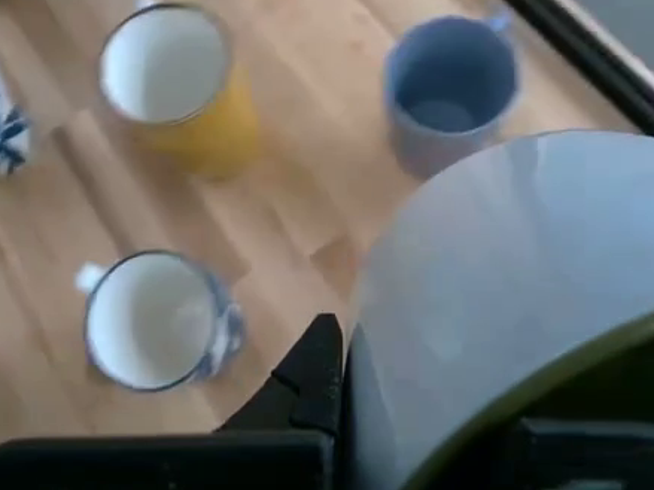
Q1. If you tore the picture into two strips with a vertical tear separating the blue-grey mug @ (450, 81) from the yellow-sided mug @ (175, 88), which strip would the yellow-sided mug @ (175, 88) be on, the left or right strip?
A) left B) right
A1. A) left

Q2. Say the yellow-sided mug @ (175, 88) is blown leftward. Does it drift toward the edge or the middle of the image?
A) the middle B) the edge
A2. B) the edge

